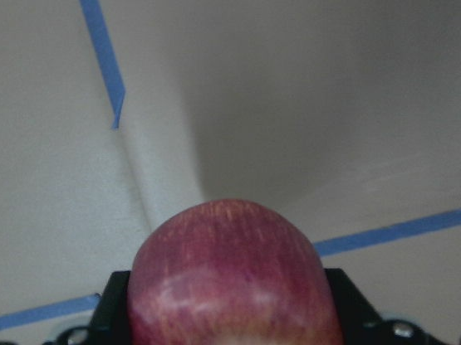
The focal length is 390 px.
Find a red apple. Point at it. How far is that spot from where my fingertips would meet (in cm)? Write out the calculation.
Where the fingertips would meet: at (225, 284), depth ≈ 16.0 cm
Red apple: at (227, 274), depth ≈ 12.3 cm
Ahead = object depth - fingertip depth = 12.3 - 16.0 = -3.7 cm
Right of the fingertips ≈ -0.2 cm
Down from the fingertips ≈ -1.7 cm
Straight-line distance = √(ahead² + right² + down²) = √((-3.7)² + (-0.2)² + (-1.7)²) = 4.1 cm
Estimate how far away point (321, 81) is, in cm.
20.2
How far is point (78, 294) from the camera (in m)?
0.240
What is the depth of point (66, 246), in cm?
23.3
